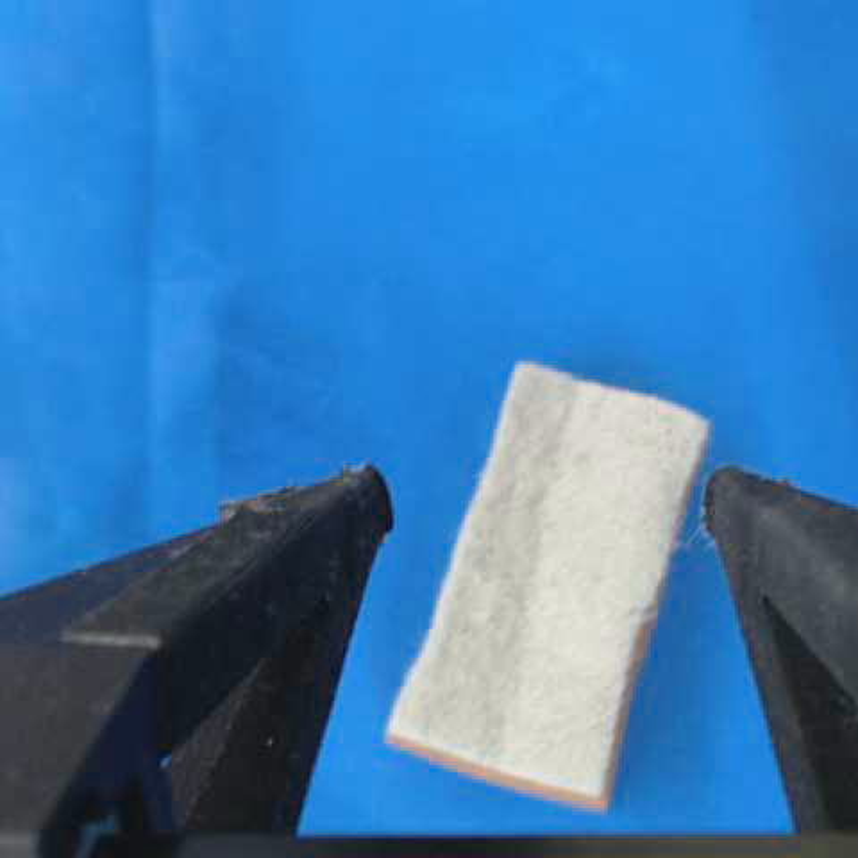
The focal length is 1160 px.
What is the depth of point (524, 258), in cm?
36.4
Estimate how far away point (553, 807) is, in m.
0.305
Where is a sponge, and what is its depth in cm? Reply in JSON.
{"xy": [555, 578], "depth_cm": 30.2}
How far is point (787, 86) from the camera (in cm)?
38.6
